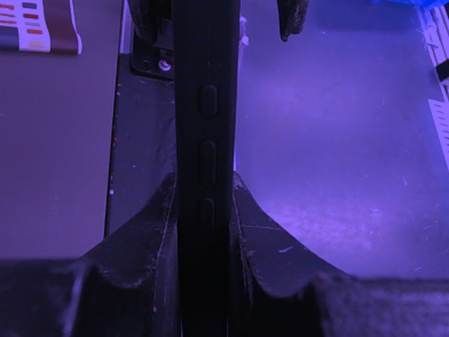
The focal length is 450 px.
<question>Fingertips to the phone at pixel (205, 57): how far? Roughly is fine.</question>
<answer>roughly 72 millimetres</answer>
